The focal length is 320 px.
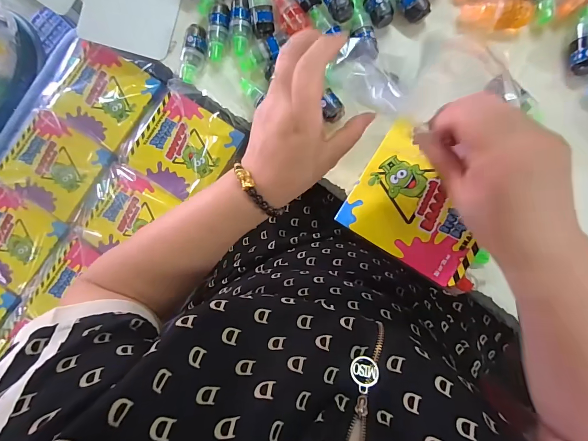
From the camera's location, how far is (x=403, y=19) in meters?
0.418

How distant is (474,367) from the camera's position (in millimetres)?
427

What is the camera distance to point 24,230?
491 millimetres

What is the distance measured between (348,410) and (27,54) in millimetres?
1029

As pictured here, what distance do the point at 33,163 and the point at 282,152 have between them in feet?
1.484

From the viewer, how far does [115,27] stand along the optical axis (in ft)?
1.444

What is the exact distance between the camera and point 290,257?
0.437 meters

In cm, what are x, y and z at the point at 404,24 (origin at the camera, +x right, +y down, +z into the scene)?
(14.5, -25.9, 41.9)

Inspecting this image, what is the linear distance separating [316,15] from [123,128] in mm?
323

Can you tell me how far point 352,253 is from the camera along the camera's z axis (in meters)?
0.432

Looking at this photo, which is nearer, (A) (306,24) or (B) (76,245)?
(A) (306,24)

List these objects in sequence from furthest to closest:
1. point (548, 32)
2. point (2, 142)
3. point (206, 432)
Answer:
point (2, 142) → point (548, 32) → point (206, 432)

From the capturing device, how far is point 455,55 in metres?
0.345

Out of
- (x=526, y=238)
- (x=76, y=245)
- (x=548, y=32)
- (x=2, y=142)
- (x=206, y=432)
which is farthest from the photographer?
(x=2, y=142)

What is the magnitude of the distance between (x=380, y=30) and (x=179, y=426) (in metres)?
0.476

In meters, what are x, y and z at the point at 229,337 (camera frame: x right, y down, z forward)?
(-0.044, 0.079, 0.223)

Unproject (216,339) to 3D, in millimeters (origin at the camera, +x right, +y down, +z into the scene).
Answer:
(-52, 79, 217)

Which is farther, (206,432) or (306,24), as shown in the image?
(306,24)

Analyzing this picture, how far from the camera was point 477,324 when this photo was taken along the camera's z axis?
45.7cm

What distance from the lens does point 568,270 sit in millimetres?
224

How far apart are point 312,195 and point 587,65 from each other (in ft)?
1.193

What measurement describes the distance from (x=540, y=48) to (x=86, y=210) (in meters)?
0.659

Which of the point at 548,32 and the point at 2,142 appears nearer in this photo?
the point at 548,32
